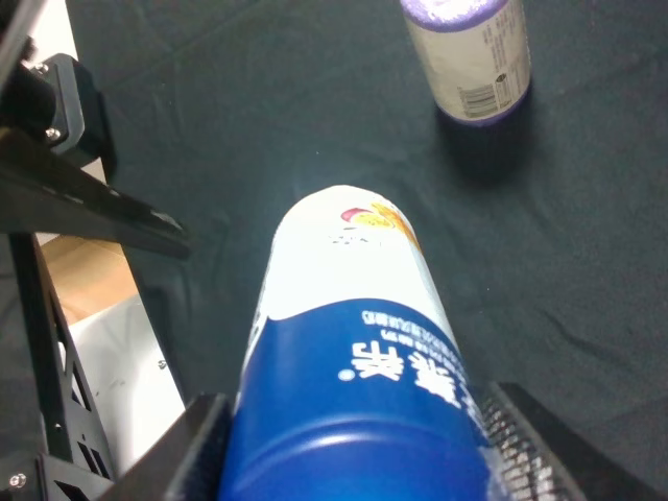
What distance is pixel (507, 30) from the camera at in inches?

About 12.4 inches.

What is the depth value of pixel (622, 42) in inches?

About 14.7 inches.

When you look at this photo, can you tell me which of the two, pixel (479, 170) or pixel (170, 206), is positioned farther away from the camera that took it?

Pixel (170, 206).

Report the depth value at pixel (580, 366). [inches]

About 14.6 inches.

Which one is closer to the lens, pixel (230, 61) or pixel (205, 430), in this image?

Pixel (205, 430).

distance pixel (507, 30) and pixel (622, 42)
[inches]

About 4.0 inches.

